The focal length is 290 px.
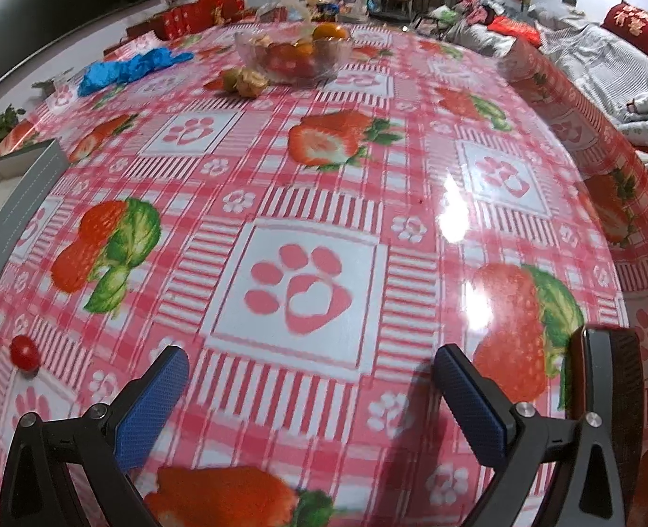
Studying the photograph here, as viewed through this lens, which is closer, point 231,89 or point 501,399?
point 501,399

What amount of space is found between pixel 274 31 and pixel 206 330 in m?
0.34

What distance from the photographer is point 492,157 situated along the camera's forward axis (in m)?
0.20

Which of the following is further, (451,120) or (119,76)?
(119,76)

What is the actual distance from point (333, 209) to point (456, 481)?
0.15 m

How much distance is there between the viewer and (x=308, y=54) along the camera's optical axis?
22.3 cm

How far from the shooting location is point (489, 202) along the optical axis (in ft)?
0.55

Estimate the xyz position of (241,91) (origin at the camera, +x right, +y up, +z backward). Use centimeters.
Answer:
(-7.5, 16.0, -22.9)

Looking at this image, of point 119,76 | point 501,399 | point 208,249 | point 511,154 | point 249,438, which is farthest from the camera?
point 119,76

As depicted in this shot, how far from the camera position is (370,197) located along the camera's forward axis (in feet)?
0.54

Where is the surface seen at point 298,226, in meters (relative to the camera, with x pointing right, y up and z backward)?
(-0.013, 0.019, -0.150)

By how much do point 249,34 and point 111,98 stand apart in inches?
8.85

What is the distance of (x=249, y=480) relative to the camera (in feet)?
0.28

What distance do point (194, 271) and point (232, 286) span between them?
0.076ft

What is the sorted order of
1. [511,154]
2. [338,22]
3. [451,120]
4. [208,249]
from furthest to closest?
[338,22] → [451,120] → [511,154] → [208,249]

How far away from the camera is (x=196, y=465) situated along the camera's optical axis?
8.6 cm

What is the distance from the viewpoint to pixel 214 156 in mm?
185

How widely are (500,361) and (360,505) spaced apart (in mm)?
87

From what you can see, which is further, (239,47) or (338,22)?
(338,22)

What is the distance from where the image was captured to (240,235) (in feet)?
0.48

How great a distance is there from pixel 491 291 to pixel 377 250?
6.4 cm

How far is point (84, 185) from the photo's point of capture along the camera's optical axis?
17.6 cm

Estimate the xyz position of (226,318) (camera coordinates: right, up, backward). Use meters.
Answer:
(-0.043, -0.024, -0.122)
